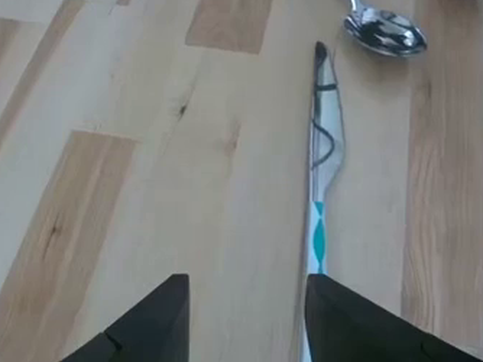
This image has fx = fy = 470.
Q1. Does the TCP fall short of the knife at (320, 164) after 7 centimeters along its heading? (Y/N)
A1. Y

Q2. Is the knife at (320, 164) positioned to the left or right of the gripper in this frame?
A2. right

